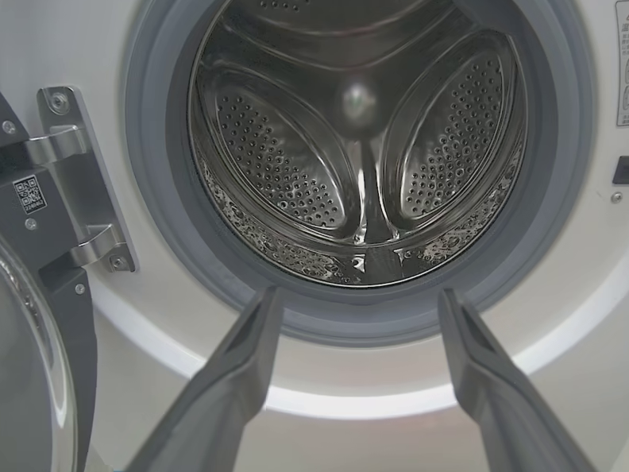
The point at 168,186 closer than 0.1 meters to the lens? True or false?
False.
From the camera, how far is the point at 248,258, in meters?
About 0.34 meters.
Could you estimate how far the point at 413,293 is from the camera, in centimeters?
About 33 centimeters.
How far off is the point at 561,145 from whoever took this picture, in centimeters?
About 24 centimeters.
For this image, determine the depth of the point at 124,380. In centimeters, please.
About 36 centimeters.
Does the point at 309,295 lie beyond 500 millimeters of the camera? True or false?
False.
